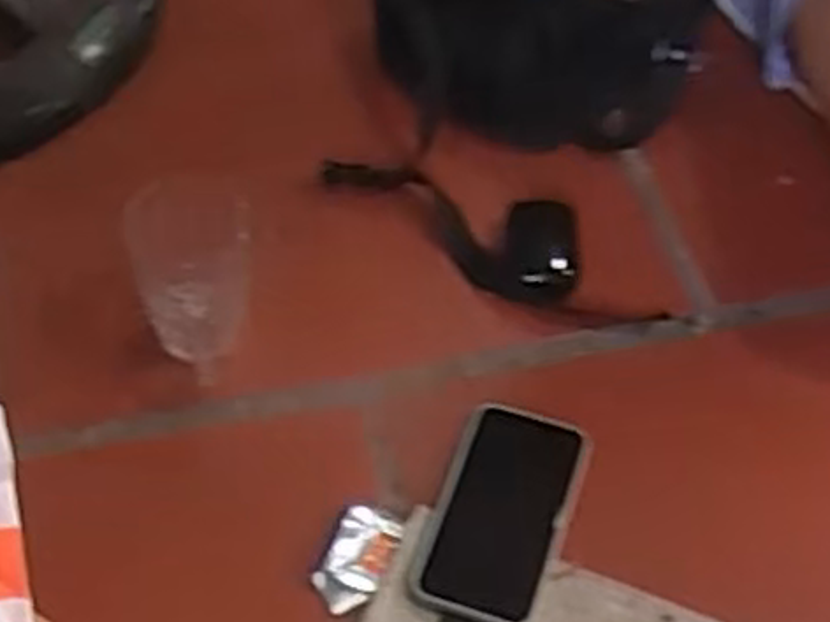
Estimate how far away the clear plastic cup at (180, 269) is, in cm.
82.4
